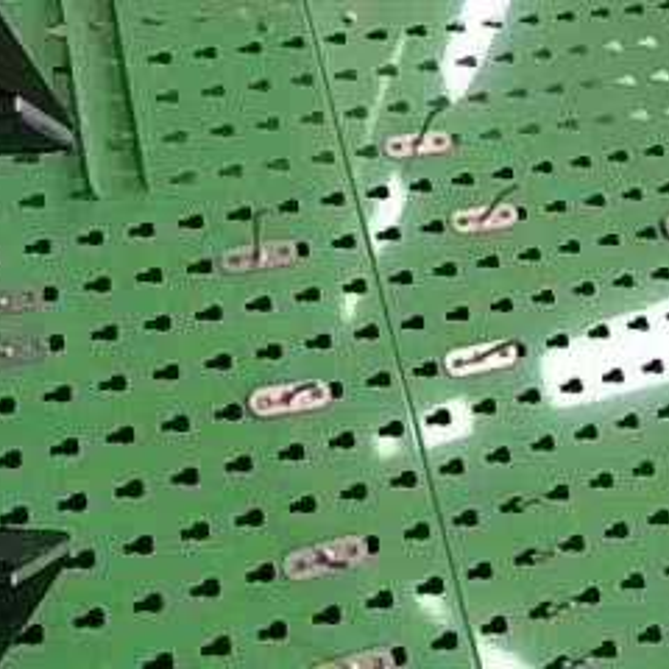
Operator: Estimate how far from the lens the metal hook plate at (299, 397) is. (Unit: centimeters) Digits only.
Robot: 55.1
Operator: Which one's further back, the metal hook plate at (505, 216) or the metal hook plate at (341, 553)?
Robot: metal hook plate at (505, 216)
